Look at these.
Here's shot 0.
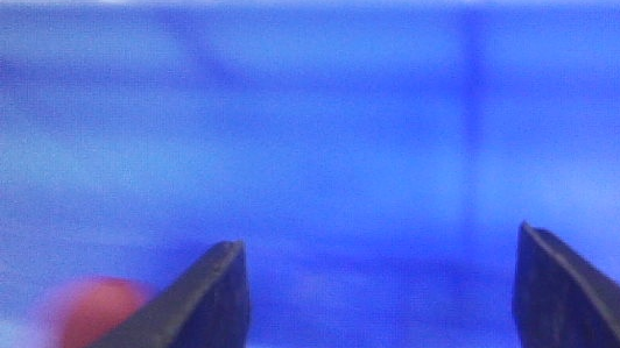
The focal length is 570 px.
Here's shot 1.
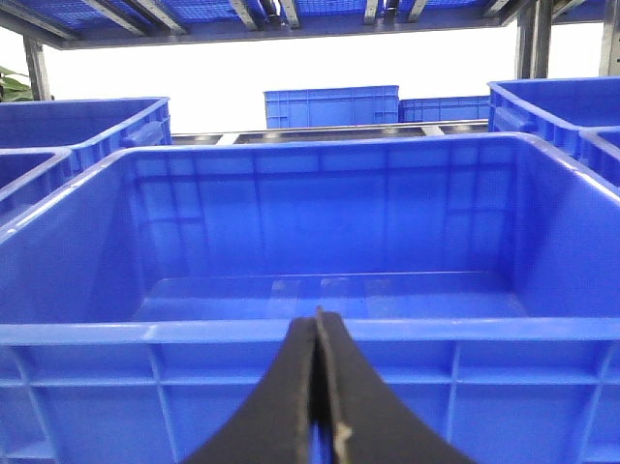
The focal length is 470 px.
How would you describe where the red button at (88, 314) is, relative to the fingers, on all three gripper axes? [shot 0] left by 96 mm / down by 57 mm / forward by 60 mm
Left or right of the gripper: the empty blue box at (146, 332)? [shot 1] left
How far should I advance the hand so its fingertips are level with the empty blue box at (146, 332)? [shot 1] 85 mm
